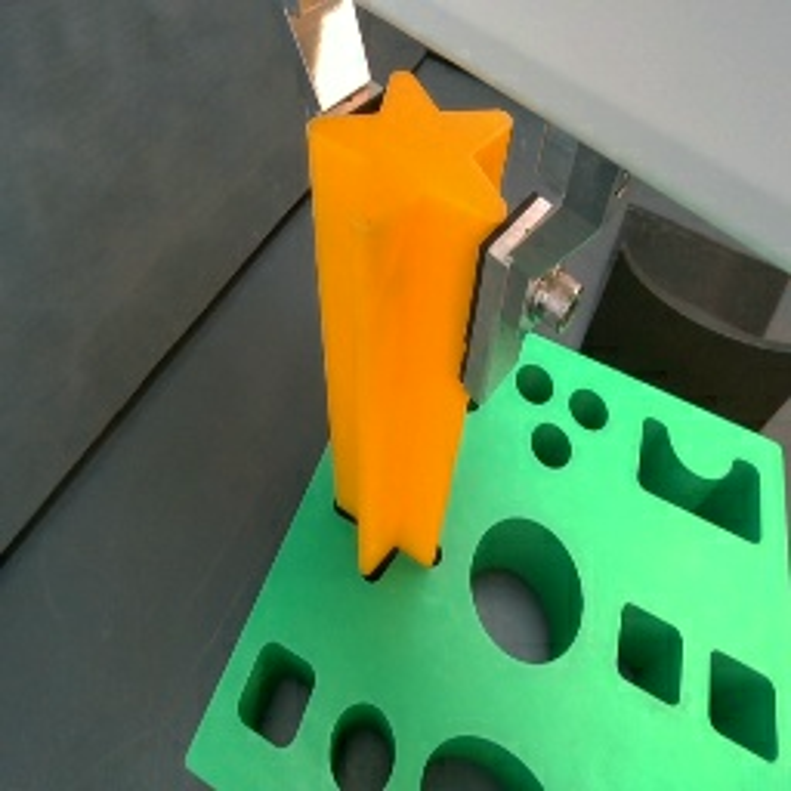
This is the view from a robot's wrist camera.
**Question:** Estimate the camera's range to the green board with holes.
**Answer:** The estimated depth of the green board with holes from the camera is 240 mm.

